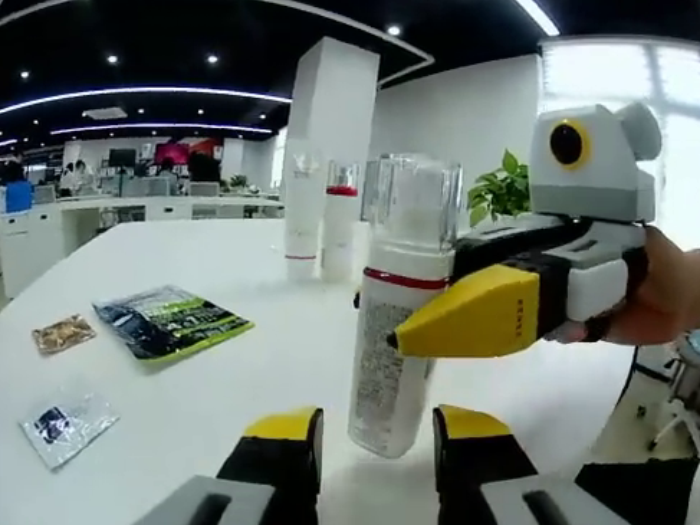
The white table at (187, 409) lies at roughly 14.0 centimeters from the camera.
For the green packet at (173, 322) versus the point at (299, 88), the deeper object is the point at (299, 88).
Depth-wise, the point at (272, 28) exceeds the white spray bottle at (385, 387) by 236.9 centimeters.
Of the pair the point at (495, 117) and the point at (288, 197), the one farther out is the point at (495, 117).
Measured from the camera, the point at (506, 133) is 234.8 centimeters away.
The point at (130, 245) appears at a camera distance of 50.3 centimeters.
